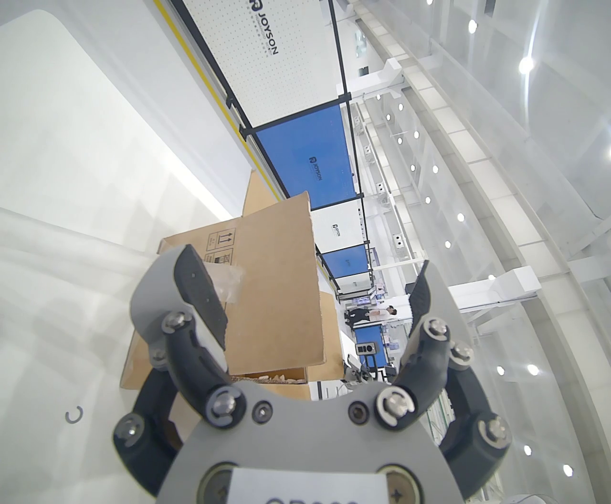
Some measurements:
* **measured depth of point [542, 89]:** 3.36 m
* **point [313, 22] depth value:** 1.65 m
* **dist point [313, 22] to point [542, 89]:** 4.33 m
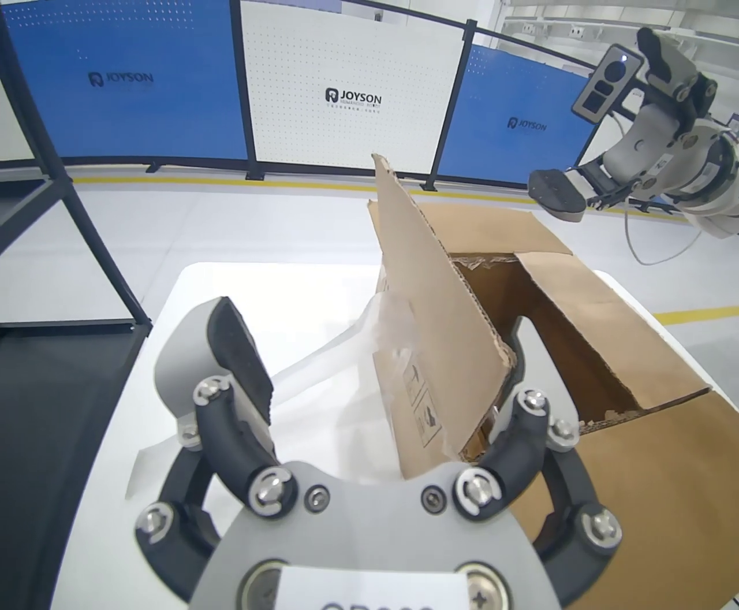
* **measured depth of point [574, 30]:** 3.06 m
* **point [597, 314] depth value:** 0.31 m
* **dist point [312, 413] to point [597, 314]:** 0.36 m
